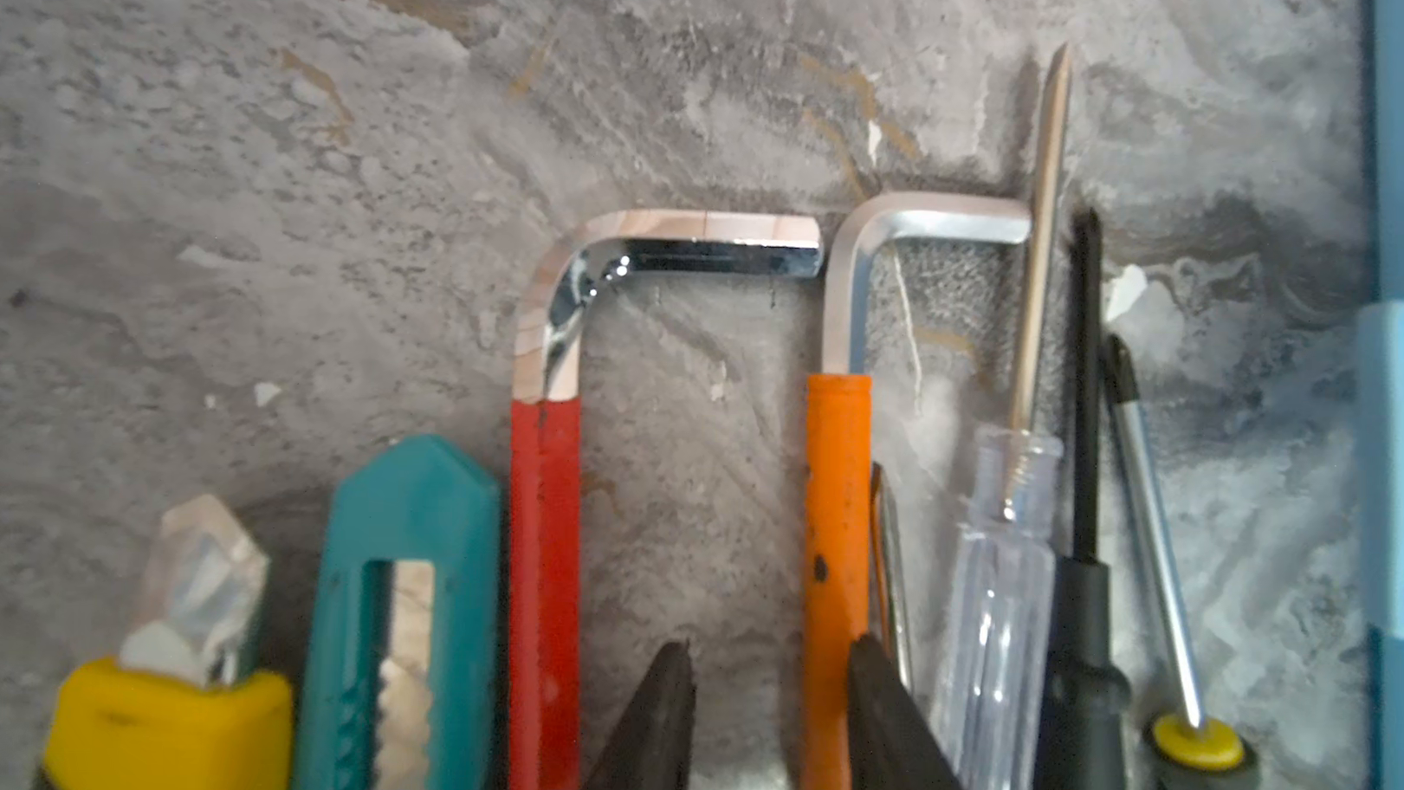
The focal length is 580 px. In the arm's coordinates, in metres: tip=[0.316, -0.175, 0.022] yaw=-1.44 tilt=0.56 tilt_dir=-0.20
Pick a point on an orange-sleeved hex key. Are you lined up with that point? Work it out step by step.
Orange-sleeved hex key: pixel (839, 525)
Spot straight below the gripper: (748, 644)
Gap right in the picture ≈ 0.014 m
Gap up in the picture ≈ 0.021 m
Picture right, in the arm's axes = (cos(yaw), sin(yaw)) = (cos(-1.44), sin(-1.44)) = (0.130, -0.991)
Picture up, in the arm's axes = (-sin(yaw), cos(yaw)) = (0.991, 0.130)
Move = gap right · picture right + gap up · picture up = 0.014 · (0.130, -0.991) + 0.021 · (0.991, 0.130) = (0.023, -0.011) m
Target = tip + move = (0.316, -0.175) + (0.023, -0.011) = (0.339, -0.186) m
Distance to move = √(0.023² + (-0.011)²) = 0.025 m
Lined up (within 0.02 m)? 0.025 ≥ 0.02, so no
